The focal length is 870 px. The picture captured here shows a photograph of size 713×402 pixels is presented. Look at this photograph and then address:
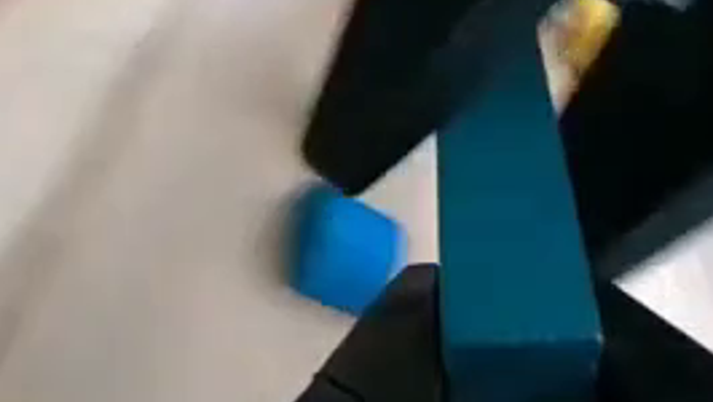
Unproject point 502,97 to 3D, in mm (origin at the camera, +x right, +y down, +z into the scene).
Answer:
(18, -13, 105)

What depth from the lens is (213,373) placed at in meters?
0.24

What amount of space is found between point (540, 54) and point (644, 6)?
0.197 ft

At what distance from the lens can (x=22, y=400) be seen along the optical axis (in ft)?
0.66

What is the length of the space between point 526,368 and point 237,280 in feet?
0.62

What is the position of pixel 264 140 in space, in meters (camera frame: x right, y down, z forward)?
(-0.031, -0.021, 0.304)

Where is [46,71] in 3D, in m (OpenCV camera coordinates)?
(-0.090, -0.038, 0.258)

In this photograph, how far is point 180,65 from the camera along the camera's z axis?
11.72 inches

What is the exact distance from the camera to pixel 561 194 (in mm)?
91

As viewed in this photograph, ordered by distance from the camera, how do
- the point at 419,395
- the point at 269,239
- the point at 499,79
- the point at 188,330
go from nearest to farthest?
1. the point at 419,395
2. the point at 499,79
3. the point at 188,330
4. the point at 269,239

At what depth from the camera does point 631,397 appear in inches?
2.81

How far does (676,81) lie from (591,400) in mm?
81

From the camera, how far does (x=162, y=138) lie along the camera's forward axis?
0.896 feet

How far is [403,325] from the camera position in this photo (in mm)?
86

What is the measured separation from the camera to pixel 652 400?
0.228 ft

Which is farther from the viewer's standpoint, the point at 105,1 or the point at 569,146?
the point at 105,1

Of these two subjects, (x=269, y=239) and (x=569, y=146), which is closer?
(x=569, y=146)

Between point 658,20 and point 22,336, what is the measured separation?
15.8 cm

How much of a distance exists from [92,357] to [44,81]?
0.279ft

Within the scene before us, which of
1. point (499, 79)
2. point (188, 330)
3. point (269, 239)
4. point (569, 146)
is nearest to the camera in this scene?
point (499, 79)

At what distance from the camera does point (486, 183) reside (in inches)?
3.67
